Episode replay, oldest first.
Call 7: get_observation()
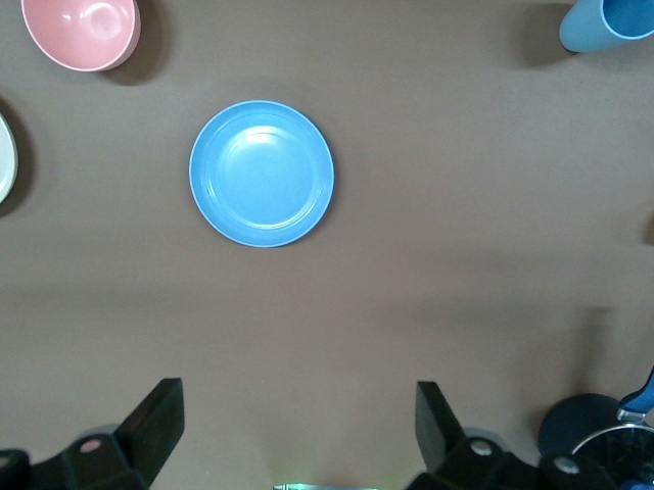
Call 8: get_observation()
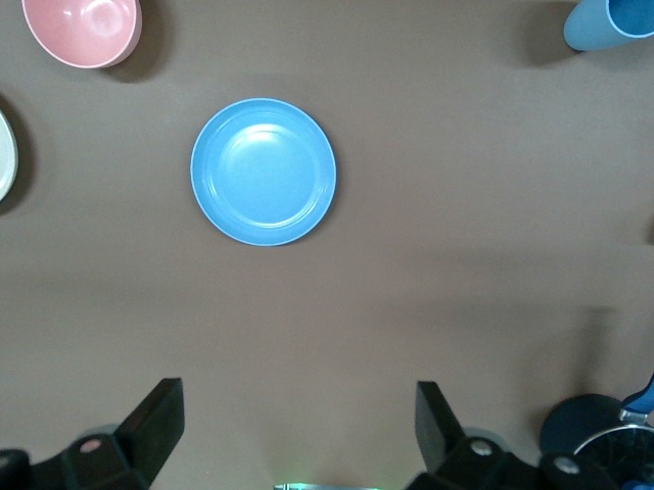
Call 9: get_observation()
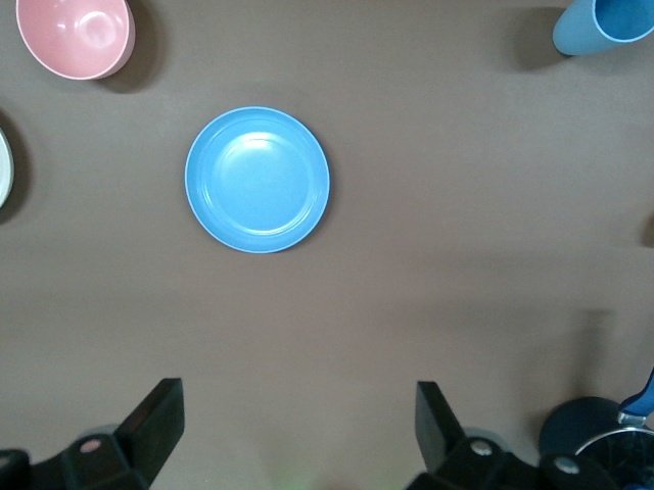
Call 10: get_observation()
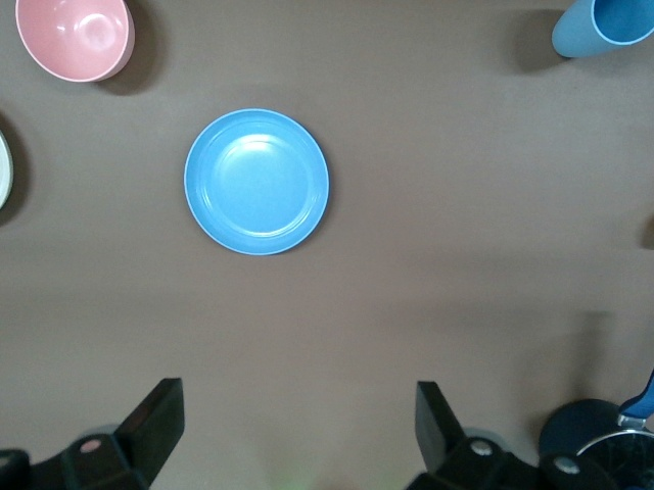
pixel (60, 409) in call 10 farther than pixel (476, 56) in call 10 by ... 0.128m
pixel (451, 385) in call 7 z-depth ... 0.628m
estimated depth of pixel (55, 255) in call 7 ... 0.598m
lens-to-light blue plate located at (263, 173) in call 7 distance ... 0.556m
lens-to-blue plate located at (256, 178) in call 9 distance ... 0.556m
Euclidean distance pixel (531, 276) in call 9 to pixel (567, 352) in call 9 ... 0.141m
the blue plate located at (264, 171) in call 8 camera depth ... 0.553m
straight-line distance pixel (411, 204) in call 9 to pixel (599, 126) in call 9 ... 0.275m
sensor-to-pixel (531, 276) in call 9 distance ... 0.583m
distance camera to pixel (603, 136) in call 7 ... 0.539m
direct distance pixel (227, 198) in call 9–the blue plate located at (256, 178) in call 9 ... 0.052m
